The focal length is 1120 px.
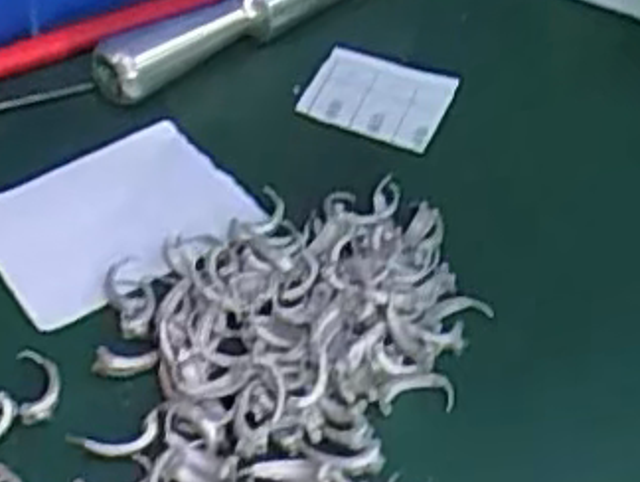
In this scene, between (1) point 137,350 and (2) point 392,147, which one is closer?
(1) point 137,350

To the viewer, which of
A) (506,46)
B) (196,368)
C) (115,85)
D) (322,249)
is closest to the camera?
(196,368)

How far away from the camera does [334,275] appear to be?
318 mm

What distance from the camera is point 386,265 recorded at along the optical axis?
0.322 m

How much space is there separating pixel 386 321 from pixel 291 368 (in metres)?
0.031

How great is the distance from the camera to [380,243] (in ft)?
1.075

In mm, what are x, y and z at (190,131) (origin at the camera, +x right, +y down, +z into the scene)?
(-43, -36, 368)

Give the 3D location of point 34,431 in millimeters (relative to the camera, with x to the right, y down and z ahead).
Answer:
(-73, 49, 288)

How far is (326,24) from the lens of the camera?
393 mm

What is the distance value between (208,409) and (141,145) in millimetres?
103

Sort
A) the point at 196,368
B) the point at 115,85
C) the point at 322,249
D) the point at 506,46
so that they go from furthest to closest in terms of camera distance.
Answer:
the point at 506,46 → the point at 115,85 → the point at 322,249 → the point at 196,368

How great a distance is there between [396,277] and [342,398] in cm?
4.3

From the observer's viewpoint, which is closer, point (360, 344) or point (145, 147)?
point (360, 344)

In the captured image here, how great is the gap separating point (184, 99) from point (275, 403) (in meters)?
0.120

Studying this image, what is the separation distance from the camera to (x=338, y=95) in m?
0.376

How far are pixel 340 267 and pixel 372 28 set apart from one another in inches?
4.32

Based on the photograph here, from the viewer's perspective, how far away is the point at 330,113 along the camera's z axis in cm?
37.3

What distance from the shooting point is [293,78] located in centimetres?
37.7

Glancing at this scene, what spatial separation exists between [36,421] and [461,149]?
165 millimetres

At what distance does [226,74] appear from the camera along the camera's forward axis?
0.378 meters

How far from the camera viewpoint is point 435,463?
287 millimetres

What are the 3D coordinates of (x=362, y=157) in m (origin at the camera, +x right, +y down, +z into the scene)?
(0.014, -0.027, 0.366)
